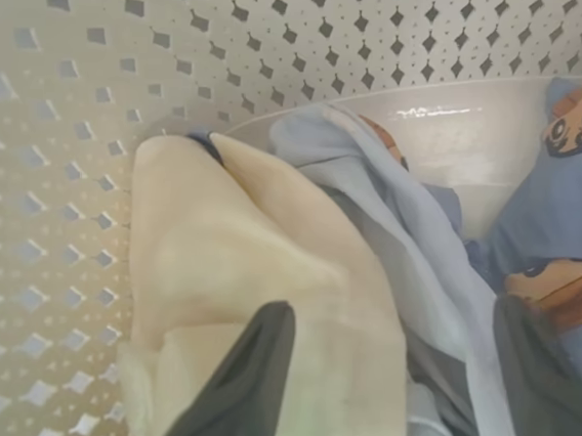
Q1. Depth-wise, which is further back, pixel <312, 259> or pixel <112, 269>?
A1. pixel <112, 269>

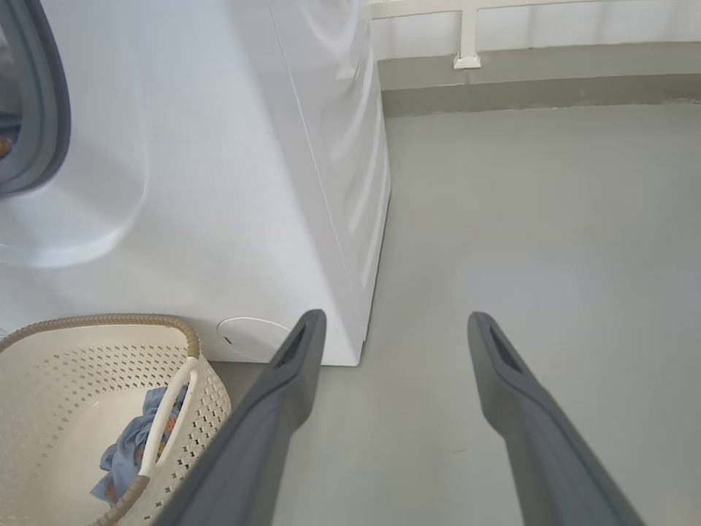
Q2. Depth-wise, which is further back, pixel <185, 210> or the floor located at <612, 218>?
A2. the floor located at <612, 218>

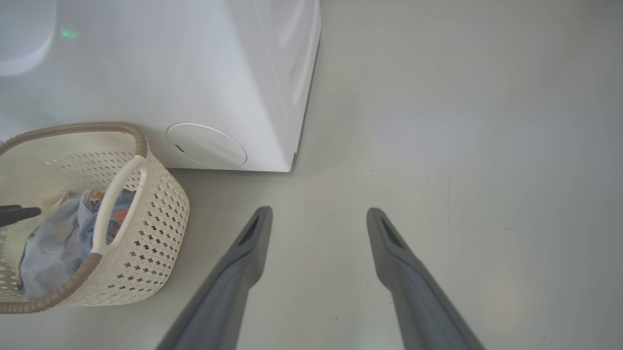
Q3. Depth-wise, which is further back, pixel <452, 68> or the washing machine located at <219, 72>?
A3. pixel <452, 68>

